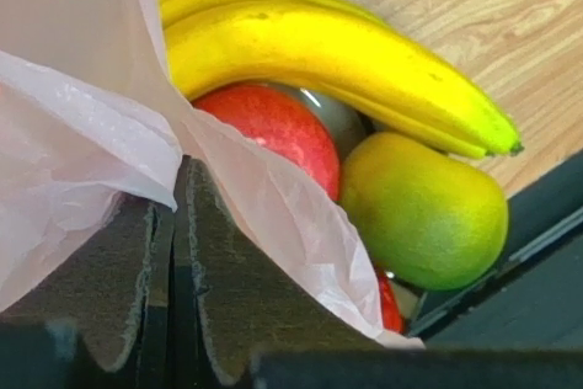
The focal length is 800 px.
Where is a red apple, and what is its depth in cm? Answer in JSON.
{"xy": [273, 120], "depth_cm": 32.9}
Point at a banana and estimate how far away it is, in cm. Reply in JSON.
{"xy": [295, 43], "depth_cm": 31.4}
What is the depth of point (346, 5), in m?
0.326
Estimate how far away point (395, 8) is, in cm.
40.4
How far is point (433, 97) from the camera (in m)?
0.303
